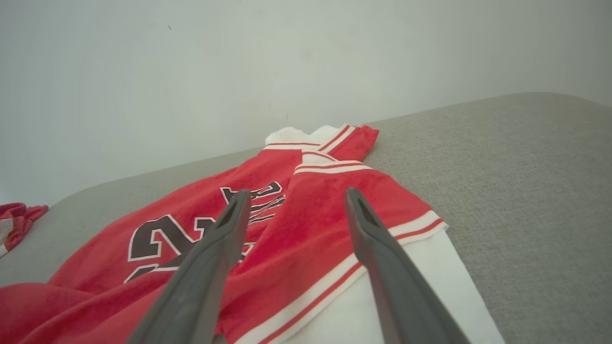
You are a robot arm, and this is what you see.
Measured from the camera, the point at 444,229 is 16.9 centimeters away.
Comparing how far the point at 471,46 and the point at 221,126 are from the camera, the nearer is the point at 471,46.
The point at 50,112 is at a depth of 61.2 centimeters.
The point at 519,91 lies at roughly 49.0 centimeters from the camera.
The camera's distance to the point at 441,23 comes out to 44.1 centimeters.
